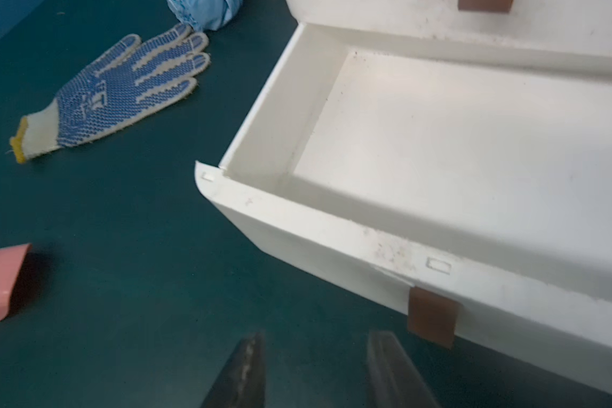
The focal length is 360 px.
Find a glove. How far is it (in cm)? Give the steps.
Location: (136, 79)
Endpoints: (10, 140), (207, 40)
Size in pixels = √((207 - 10)² + (140 - 40)²) = 221 px
Actual size ≈ 23.6 cm
Distance from the camera = focal length × actual size / size in pixels = 360 × 23.6 / 221 = 38.4 cm
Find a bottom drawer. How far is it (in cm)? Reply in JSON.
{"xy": [598, 197], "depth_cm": 21.1}
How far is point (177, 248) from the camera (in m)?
0.275
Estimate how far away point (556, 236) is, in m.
0.206
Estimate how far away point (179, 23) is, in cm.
44.3
